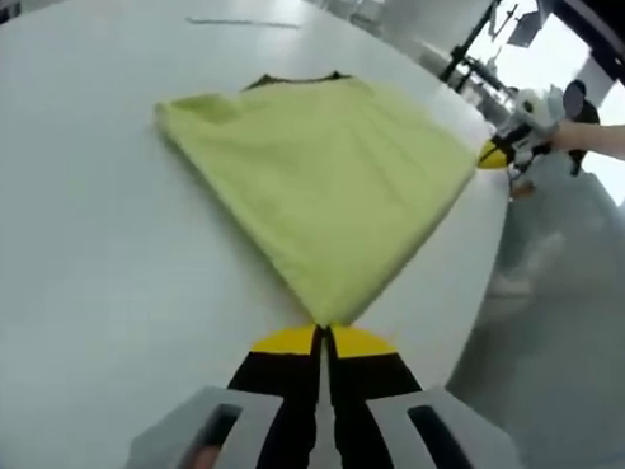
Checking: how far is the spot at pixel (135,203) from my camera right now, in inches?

5.3 inches from the camera.

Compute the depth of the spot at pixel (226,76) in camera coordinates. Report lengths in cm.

The spot at pixel (226,76) sits about 24.8 centimetres away.

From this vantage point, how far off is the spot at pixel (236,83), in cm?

Close to 24.6 centimetres.

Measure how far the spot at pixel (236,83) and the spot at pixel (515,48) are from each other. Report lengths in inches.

Looks like 78.7 inches.

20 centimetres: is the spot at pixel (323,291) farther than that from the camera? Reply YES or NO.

NO.

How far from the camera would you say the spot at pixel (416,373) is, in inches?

About 5.5 inches.

